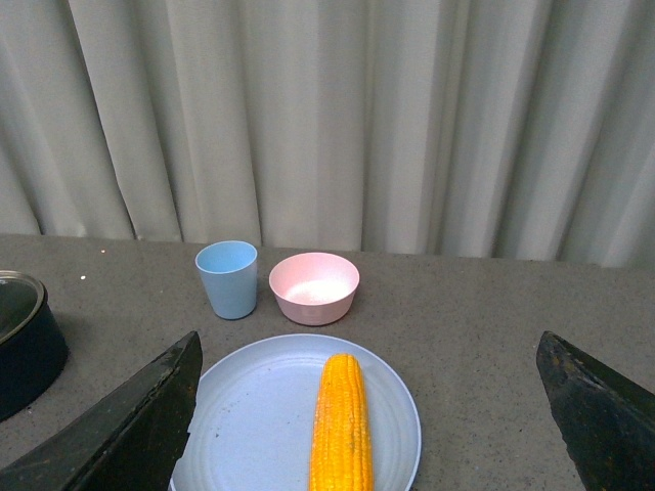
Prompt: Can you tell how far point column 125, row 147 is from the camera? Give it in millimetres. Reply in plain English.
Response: Depth: 610 mm.

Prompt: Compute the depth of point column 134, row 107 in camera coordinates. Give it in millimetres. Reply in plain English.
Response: Looks like 582 mm.

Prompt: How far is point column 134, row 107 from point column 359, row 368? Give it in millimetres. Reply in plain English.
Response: Close to 480 mm.

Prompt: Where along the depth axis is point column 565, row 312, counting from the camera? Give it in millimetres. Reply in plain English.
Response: The camera is 547 mm from point column 565, row 312.

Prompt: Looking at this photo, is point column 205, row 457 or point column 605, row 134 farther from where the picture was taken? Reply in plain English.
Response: Farther: point column 605, row 134

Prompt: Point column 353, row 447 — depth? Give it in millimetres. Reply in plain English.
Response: That's 327 mm.

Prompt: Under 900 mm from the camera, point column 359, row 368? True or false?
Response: true

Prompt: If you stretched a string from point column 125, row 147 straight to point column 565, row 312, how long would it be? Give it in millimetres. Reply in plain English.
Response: That's roughly 673 mm.

